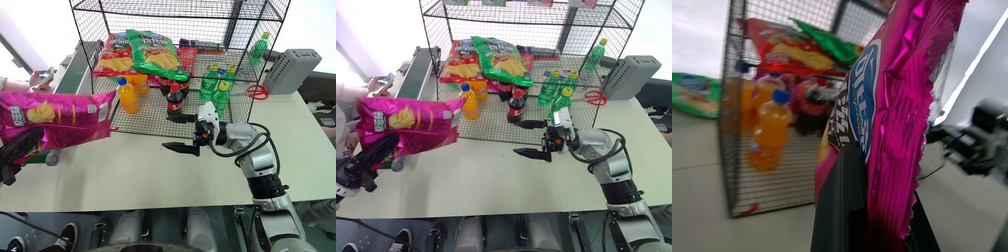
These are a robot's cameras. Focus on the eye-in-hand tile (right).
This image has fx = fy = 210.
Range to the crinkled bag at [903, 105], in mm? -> About 63 millimeters
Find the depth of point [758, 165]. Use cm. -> About 38.6 centimeters
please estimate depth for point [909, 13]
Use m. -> About 0.068 meters
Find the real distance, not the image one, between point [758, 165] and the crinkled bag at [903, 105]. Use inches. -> About 14.7 inches
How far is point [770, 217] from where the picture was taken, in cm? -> About 31.1 centimeters
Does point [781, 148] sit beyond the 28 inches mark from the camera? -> No
